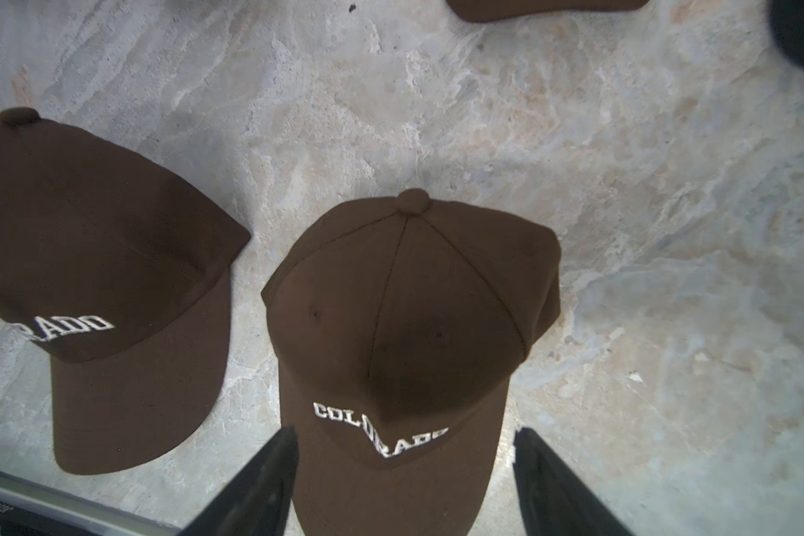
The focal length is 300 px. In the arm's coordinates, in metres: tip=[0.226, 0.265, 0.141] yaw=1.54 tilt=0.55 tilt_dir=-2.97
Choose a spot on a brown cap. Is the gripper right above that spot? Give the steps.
Brown cap: at (117, 248)
Spot straight below the gripper: (422, 406)
Error right in the image ≈ -0.177 m
Error up in the image ≈ 0.069 m
Image right, in the arm's axes = (cos(yaw), sin(yaw)) = (cos(1.54), sin(1.54)) = (0.031, 1.000)
Image up, in the arm's axes = (-sin(yaw), cos(yaw)) = (-1.000, 0.031)
Move = error right × image right + error up × image up = -0.177 × (0.031, 1.000) + 0.069 × (-1.000, 0.031) = (-0.074, -0.175) m
Goal = tip + move = (0.226, 0.265) + (-0.074, -0.175) = (0.152, 0.090) m
Distance to move = √((-0.074)² + (-0.175)²) = 0.190 m
Lined up (within 0.02 m)? 0.190 ≥ 0.02, so no
